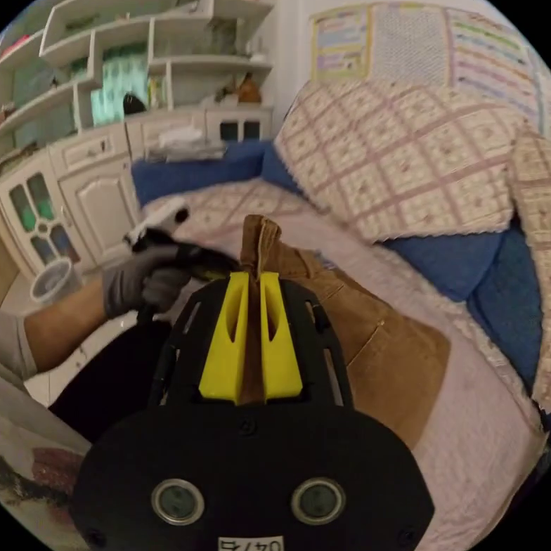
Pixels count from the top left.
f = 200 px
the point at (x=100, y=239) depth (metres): 1.06
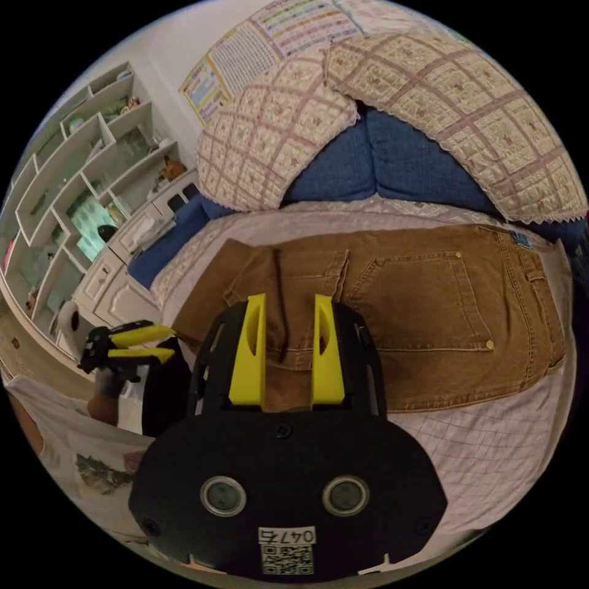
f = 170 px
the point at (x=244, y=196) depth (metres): 0.69
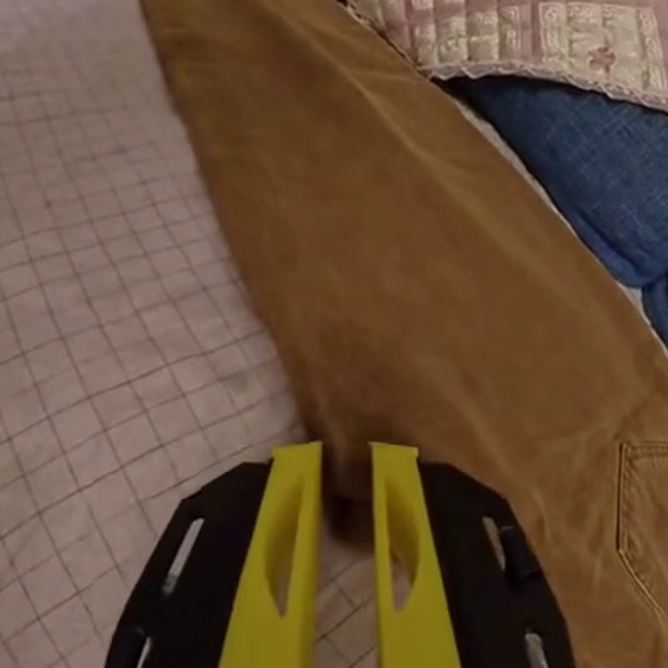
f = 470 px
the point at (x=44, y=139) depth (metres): 0.29
